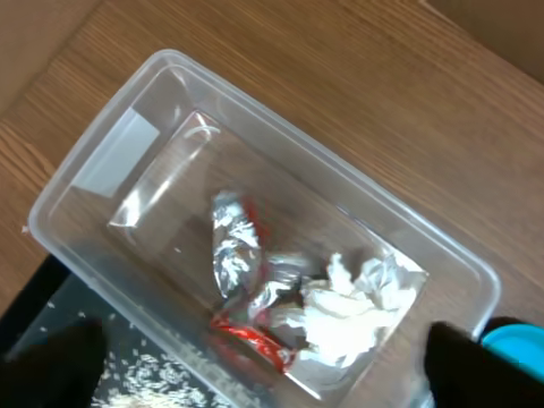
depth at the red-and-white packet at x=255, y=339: 34 cm
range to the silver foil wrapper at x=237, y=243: 34 cm
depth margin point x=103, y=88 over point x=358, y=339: 9 cm
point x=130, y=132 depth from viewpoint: 32 cm
